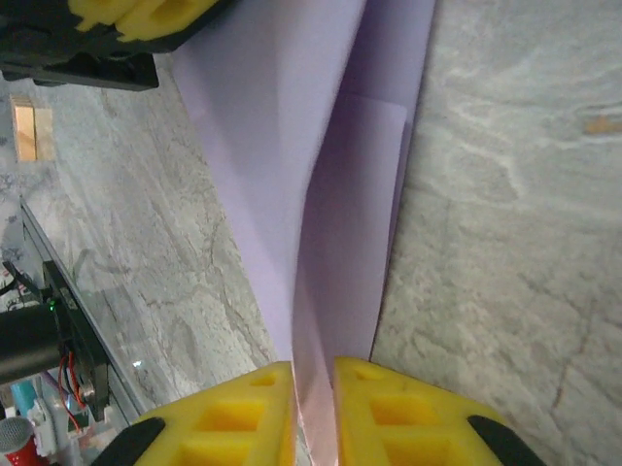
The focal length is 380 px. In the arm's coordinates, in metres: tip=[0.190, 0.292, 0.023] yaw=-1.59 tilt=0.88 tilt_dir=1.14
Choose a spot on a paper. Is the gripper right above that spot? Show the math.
Paper: at (259, 77)
Going straight down, the gripper lands at: (320, 375)
Offset right in the image ≈ -0.024 m
Offset up in the image ≈ 0.077 m
Image right, in the arm's axes = (cos(yaw), sin(yaw)) = (cos(-1.59), sin(-1.59)) = (-0.019, -1.000)
Image up, in the arm's axes = (-sin(yaw), cos(yaw)) = (1.000, -0.019)
Move = offset right × image right + offset up × image up = -0.024 × (-0.019, -1.000) + 0.077 × (1.000, -0.019) = (0.077, 0.023) m
Goal = tip + move = (0.190, 0.292) + (0.077, 0.023) = (0.267, 0.315) m
Length of the move = √(0.077² + 0.023²) = 0.080 m
Lined up (within 0.02 m)? 0.080 ≥ 0.02, so no
